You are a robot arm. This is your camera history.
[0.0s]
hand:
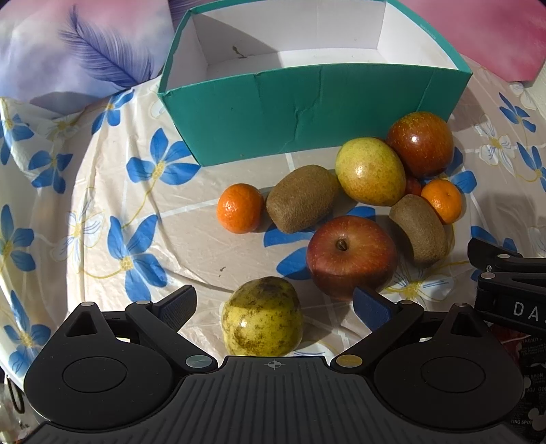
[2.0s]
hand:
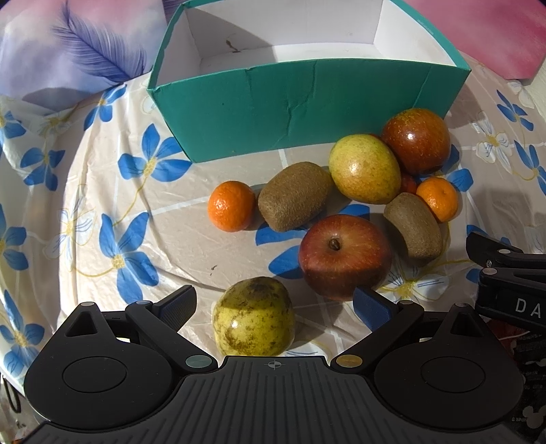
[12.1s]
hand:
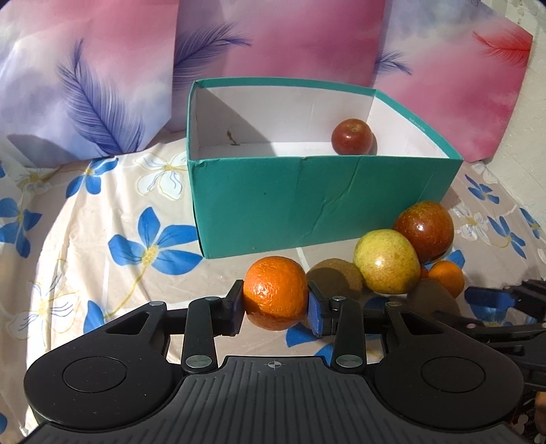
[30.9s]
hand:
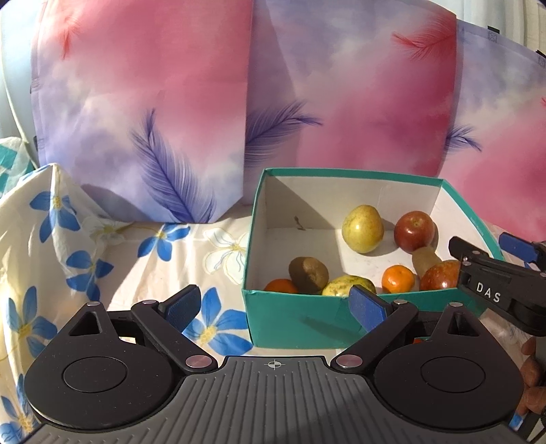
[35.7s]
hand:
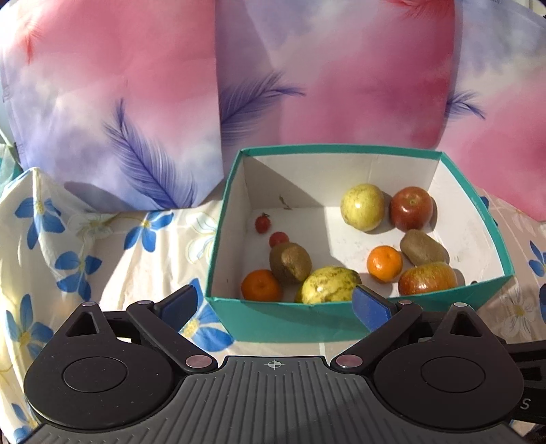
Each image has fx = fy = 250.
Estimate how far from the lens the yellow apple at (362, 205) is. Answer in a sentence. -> From where the picture was taken, the yellow apple at (362, 205) is about 0.311 metres away.
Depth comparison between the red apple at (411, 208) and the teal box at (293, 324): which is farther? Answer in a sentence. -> Of the pair the red apple at (411, 208) and the teal box at (293, 324), the one farther out is the red apple.
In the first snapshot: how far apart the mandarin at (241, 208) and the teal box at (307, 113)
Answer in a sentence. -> The real-world distance between the mandarin at (241, 208) and the teal box at (307, 113) is approximately 0.101 metres.
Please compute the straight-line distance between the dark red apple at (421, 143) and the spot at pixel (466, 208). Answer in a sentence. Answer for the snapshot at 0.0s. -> Measured point to point, the dark red apple at (421, 143) and the spot at pixel (466, 208) are 0.102 metres apart.
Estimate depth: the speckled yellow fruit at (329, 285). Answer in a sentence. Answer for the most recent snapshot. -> From the lens, the speckled yellow fruit at (329, 285) is about 0.233 metres away.
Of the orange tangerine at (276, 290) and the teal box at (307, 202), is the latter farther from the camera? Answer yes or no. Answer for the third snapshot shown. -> Yes
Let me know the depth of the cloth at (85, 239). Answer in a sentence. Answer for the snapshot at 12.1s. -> In camera coordinates, the cloth at (85, 239) has a depth of 0.231 metres.
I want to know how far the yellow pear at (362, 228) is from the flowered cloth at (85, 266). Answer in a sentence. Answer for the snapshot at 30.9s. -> Going straight from the yellow pear at (362, 228) to the flowered cloth at (85, 266) covers 0.406 metres.
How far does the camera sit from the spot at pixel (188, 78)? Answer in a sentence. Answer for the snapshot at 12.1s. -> In camera coordinates, the spot at pixel (188, 78) has a depth of 0.344 metres.
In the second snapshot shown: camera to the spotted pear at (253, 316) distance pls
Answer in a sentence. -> The camera sees the spotted pear at (253, 316) at a depth of 0.152 metres.
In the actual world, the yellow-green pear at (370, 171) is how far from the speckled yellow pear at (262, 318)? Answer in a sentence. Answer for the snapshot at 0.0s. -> A string stretched from the yellow-green pear at (370, 171) to the speckled yellow pear at (262, 318) would measure 0.138 metres.
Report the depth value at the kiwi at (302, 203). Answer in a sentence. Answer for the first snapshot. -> The camera sees the kiwi at (302, 203) at a depth of 0.201 metres.
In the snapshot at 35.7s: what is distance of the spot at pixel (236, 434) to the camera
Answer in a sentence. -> Along the camera's viewing axis, the spot at pixel (236, 434) is 0.037 metres out.
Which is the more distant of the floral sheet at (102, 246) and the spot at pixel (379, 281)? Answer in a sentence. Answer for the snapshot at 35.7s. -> Between the floral sheet at (102, 246) and the spot at pixel (379, 281), the greater distance from the camera belongs to the floral sheet at (102, 246).
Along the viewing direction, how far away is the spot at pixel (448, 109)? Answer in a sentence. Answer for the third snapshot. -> The camera sees the spot at pixel (448, 109) at a depth of 0.434 metres.
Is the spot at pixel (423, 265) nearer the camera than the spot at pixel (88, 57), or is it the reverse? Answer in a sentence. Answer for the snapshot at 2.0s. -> For the spot at pixel (423, 265) versus the spot at pixel (88, 57), closer to the camera is the spot at pixel (423, 265).
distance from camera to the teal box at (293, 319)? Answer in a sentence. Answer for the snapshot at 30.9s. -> The distance between the lens and the teal box at (293, 319) is 0.210 metres.
